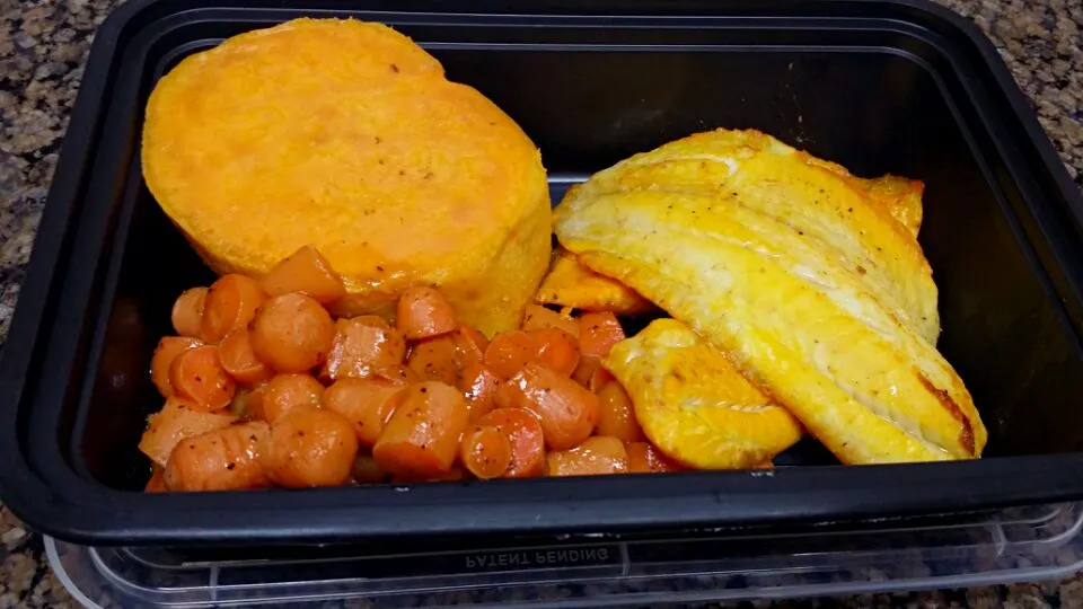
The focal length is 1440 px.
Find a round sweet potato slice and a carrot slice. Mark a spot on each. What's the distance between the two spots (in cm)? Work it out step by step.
Round sweet potato slice: pixel (352, 168), depth ≈ 30.1 cm
Carrot slice: pixel (219, 460), depth ≈ 26.3 cm
Difference in the image plane ≈ 6.0 cm
Depth difference = 30.1 - 26.3 = 3.8 cm
Straight-line distance = sqrt(difference in the image plane^2 + depth difference^2) = sqrt(6.0^2 + 3.8^2) = 7.1 cm
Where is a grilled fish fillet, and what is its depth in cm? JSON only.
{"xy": [785, 288], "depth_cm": 29.6}
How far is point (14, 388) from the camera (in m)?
0.25
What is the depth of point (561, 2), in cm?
33.9
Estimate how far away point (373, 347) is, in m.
0.28
